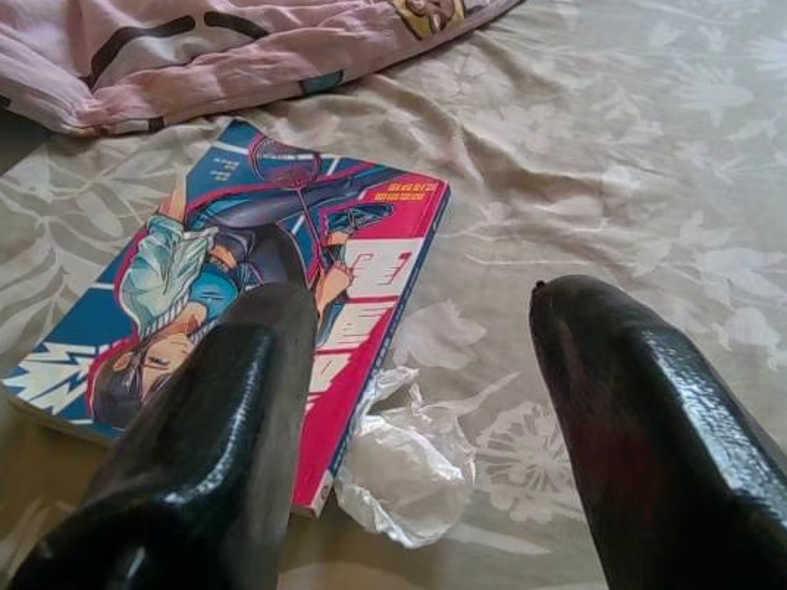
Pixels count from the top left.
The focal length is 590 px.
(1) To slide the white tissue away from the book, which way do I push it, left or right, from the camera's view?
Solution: right
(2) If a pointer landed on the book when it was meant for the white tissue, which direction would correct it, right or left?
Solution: right
